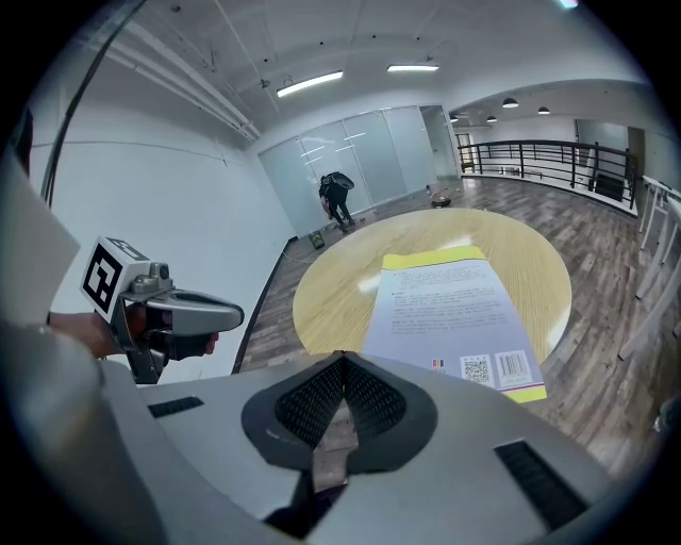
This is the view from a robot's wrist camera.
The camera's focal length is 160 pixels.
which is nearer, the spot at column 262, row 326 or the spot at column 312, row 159 the spot at column 262, row 326
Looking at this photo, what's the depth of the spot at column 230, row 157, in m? 2.18 meters
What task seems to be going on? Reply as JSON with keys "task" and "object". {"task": "handling a book on a table with hand-held grippers", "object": "book"}
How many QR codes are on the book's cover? There is one QR code on the cover.
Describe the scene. A gripper with dark textured fingers faces a round wooden table with a printed booklet or book lying on it, in a large white room with a wood-look floor. A hand at the left holds another gripper-like device carrying a black-and-white marker. In the background, a person in dark clothes bends over near frosted glass panels, and there is a black railing to the right.
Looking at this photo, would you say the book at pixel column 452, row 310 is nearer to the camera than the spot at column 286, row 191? yes
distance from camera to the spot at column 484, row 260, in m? 0.21 meters
